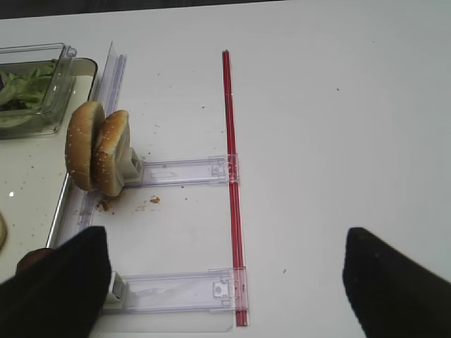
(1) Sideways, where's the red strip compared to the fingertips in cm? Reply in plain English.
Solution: Maybe 1.1 cm right.
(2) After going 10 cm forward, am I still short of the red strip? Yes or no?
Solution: yes
